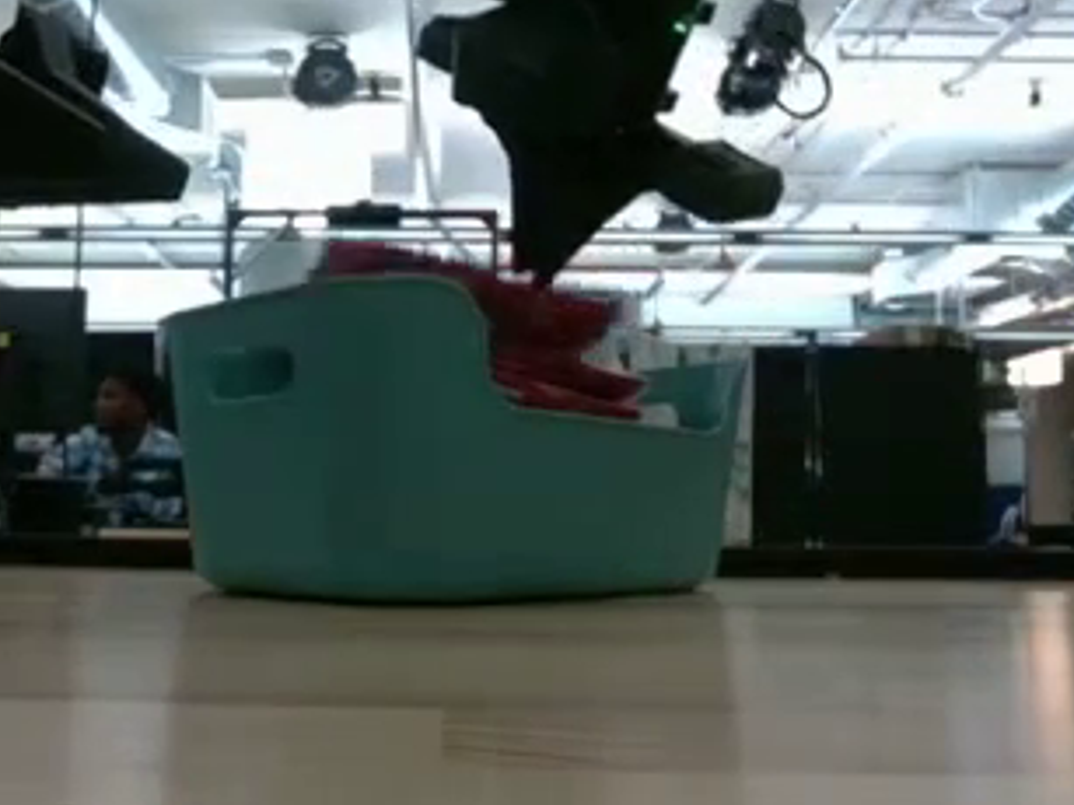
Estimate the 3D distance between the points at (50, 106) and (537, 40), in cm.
23.3
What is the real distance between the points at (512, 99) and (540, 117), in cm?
1.4
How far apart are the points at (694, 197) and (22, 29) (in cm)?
25.6
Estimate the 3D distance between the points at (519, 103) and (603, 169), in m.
0.07
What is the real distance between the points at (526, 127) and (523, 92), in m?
0.02
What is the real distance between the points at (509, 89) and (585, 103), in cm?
3.0
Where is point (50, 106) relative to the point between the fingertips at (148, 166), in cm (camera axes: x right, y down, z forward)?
-1.7, -1.0, -2.2
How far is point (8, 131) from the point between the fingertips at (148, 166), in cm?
3.5
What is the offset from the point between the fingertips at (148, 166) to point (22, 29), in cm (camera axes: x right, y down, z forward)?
-4.5, -4.6, 3.5
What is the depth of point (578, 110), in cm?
43.4
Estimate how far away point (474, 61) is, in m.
0.45
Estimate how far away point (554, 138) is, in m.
0.53
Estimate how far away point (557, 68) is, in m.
0.43
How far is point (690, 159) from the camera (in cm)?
45.7
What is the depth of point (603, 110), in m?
0.45
